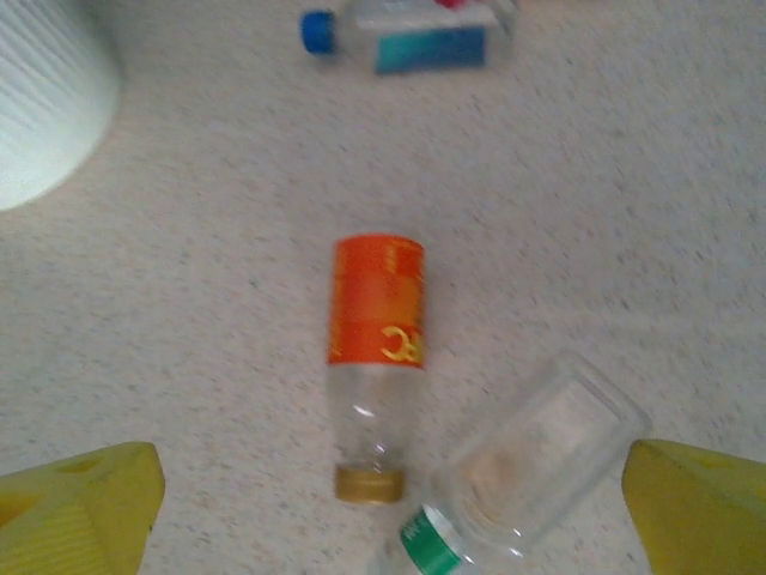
sideways and vertical correction to aim the gripper at the blue-capped bottle seen at x=387, y=36? Answer: Left by 0.1 cm, up by 9.0 cm
I need to know whether the labelled bottle seen at x=376, y=306 is less than 9 cm from the hand's fingertips. Yes or no? Answer: No
If the end effector travels 40 cm straight along where it's pointed, does it stop short of the blue-capped bottle seen at x=387, y=36? Yes or no? Answer: No
